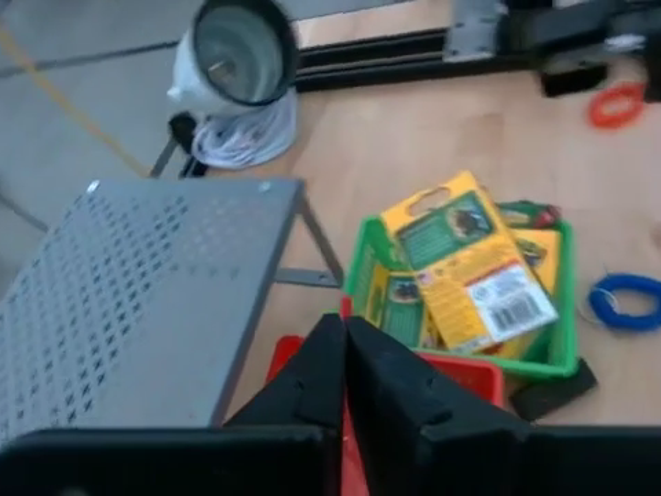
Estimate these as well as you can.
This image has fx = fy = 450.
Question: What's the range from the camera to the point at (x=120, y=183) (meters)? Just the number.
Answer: 0.360

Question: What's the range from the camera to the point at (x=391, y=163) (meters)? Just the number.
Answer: 0.481

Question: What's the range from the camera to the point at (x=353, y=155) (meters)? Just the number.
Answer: 0.505

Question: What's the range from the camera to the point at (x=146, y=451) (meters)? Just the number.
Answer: 0.034

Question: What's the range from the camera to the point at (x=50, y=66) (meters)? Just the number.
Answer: 3.147

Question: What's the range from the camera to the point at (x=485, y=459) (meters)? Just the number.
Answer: 0.042

